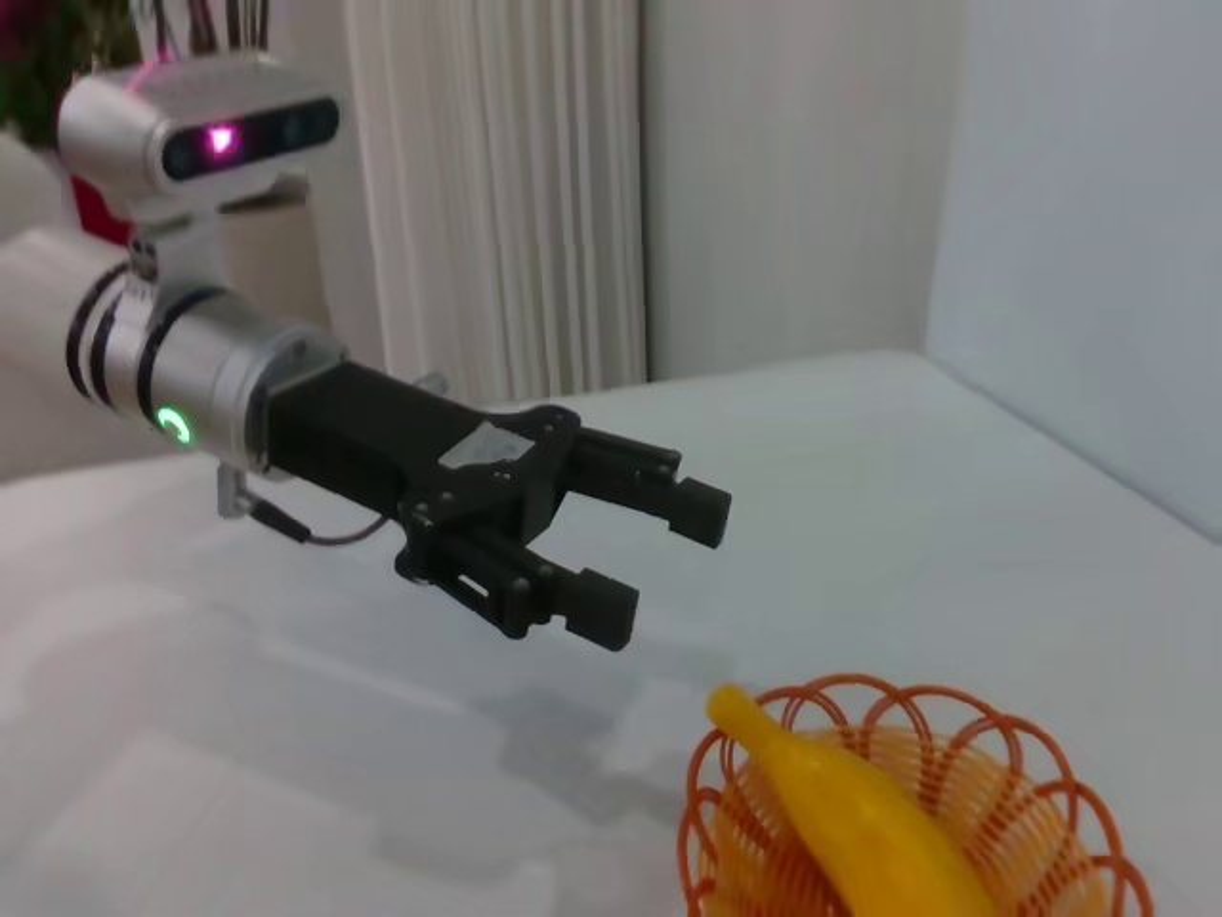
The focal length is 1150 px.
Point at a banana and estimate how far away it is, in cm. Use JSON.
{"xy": [860, 814], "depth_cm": 34.2}
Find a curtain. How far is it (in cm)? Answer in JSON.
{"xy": [499, 191], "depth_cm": 142.4}
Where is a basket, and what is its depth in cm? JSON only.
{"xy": [1041, 736], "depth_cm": 36.1}
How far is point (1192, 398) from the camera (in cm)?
56.5
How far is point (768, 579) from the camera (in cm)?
54.4
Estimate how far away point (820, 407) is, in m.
0.72
